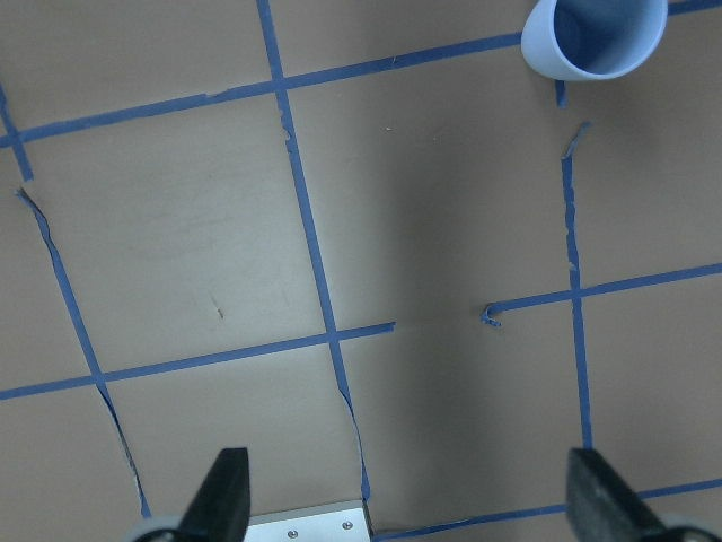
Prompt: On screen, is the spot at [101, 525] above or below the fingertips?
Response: Below

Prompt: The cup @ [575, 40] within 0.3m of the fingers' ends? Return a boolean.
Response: False

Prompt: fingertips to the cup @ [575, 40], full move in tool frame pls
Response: Right 0.175m / up 0.231m / forward 0.326m

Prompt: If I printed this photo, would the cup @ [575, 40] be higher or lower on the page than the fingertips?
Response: Higher

